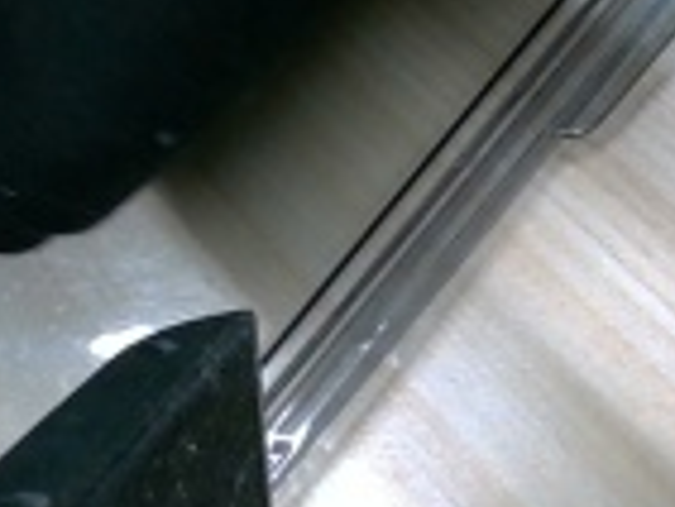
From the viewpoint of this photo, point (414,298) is 0.145 m away.
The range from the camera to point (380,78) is 0.157 m.
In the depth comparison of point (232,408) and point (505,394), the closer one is point (232,408).
